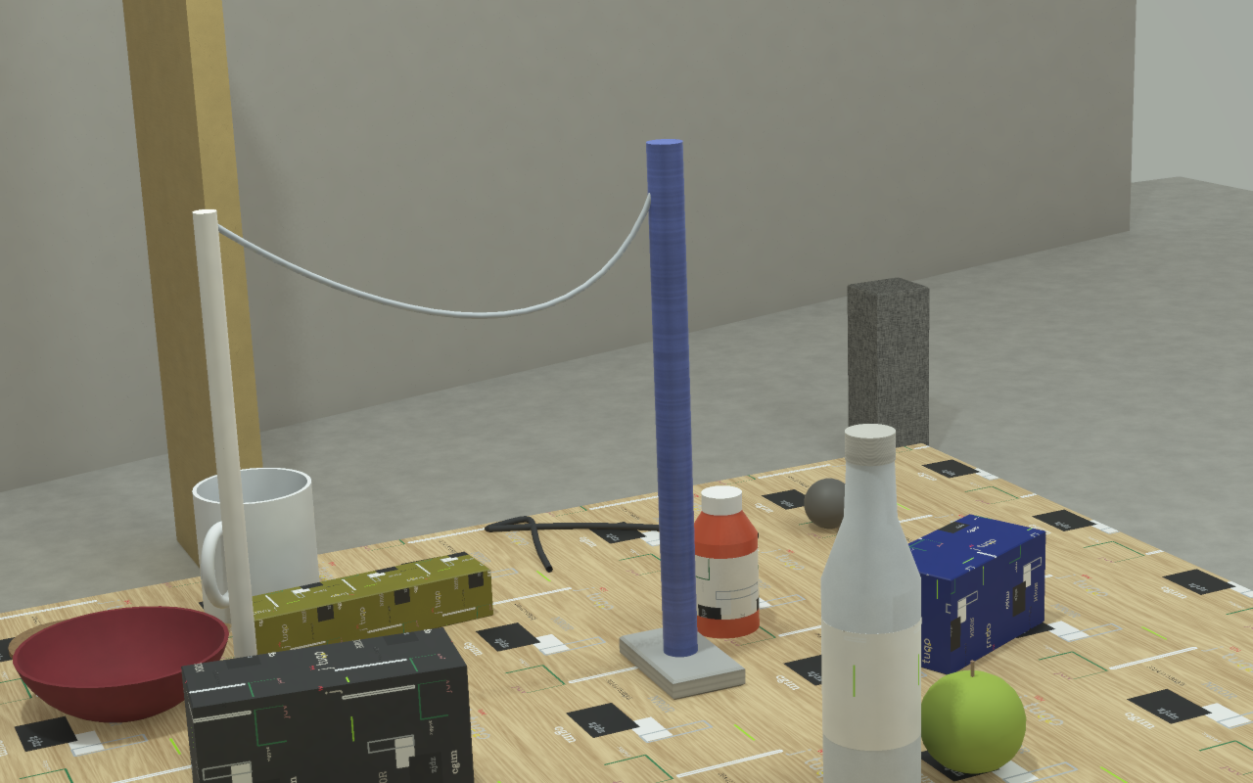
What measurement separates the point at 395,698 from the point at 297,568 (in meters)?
0.37

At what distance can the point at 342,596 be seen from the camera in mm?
1508

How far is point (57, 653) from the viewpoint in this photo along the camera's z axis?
1.45m

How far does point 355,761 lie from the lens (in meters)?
1.22

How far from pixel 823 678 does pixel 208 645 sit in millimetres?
472

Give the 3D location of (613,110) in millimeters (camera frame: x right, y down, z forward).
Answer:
(-33, -702, 5088)

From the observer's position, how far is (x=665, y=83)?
16.982 ft

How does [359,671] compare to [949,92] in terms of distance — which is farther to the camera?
[949,92]

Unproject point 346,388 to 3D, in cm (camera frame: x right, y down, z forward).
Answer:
(-65.3, -0.8, 474.7)

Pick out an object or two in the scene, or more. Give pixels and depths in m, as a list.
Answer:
- ball (825,503): 1.704 m

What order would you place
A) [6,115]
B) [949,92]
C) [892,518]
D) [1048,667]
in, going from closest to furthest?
[892,518]
[1048,667]
[6,115]
[949,92]

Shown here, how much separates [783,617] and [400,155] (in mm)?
3326

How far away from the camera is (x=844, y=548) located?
1206mm

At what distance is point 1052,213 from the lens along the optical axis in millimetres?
6225

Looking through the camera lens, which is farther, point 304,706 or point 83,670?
point 83,670

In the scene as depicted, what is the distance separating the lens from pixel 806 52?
5.46 meters

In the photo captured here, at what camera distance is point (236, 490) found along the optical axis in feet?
4.20

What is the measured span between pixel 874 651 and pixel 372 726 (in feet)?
0.99
